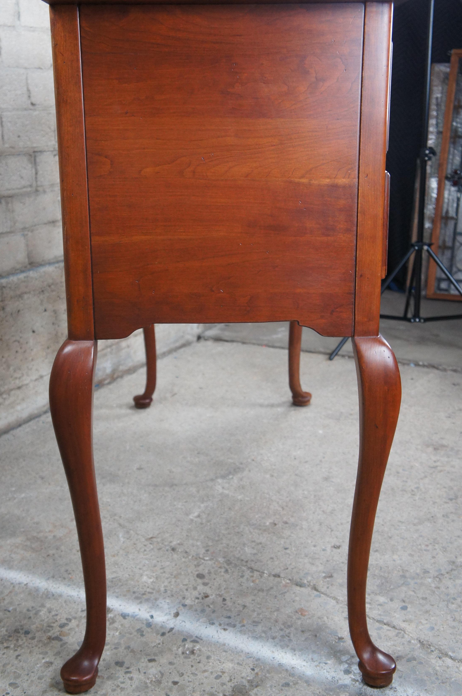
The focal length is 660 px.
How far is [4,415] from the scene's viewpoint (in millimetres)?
1783

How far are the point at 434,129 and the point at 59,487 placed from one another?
8.58ft

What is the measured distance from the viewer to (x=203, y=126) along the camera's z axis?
84 cm

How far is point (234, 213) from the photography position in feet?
2.84

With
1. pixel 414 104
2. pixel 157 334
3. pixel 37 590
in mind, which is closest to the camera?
pixel 37 590

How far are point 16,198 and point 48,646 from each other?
1156mm

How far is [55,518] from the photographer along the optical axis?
4.57 ft

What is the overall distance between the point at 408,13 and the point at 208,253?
2.80 m

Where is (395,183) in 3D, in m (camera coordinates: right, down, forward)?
(0.85, -0.84, 3.37)

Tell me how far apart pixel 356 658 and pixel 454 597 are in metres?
0.24

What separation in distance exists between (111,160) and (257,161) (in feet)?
0.62

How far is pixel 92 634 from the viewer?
3.22 ft

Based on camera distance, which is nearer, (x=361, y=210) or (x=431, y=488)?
(x=361, y=210)

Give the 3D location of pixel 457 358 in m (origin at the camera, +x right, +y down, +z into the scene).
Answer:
(0.82, 0.04, 2.39)

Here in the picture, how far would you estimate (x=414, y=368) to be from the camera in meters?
2.29

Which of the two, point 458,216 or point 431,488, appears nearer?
point 431,488

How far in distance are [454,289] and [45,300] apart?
85.8 inches

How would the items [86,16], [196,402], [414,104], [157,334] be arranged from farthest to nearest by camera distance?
[414,104]
[157,334]
[196,402]
[86,16]

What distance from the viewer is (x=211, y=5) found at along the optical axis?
2.63 ft

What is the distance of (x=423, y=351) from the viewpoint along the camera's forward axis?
2.46 metres

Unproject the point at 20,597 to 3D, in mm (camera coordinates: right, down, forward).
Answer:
(-368, 438, 1153)

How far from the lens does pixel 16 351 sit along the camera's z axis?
180 centimetres

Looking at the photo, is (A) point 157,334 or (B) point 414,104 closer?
(A) point 157,334
